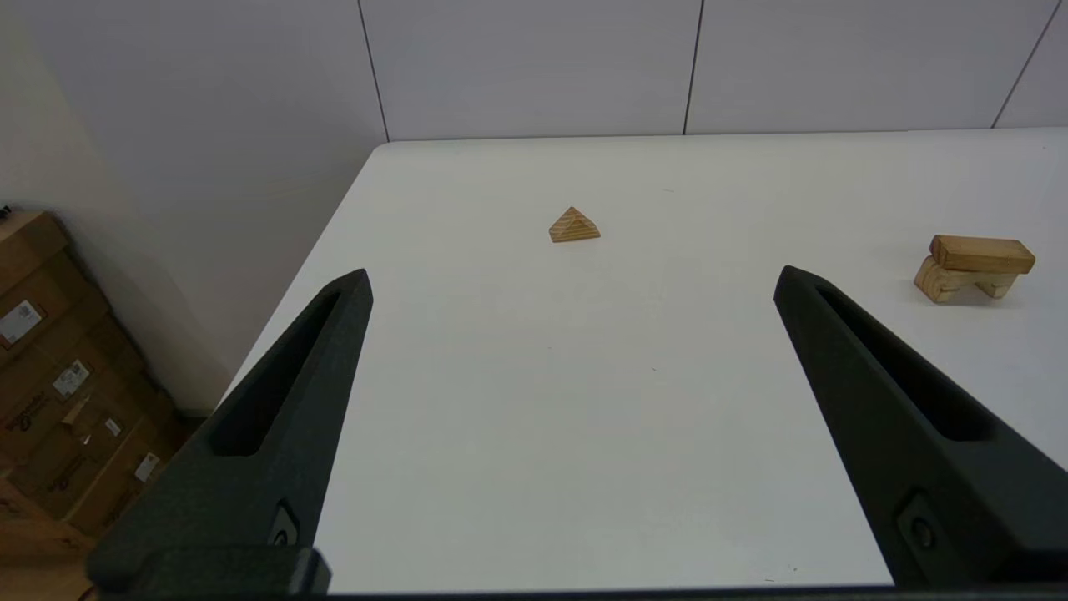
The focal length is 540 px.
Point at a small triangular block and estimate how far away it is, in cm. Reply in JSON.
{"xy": [572, 228], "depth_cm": 53.0}
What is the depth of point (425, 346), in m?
0.418
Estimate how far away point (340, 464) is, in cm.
33.8
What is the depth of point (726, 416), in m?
0.360
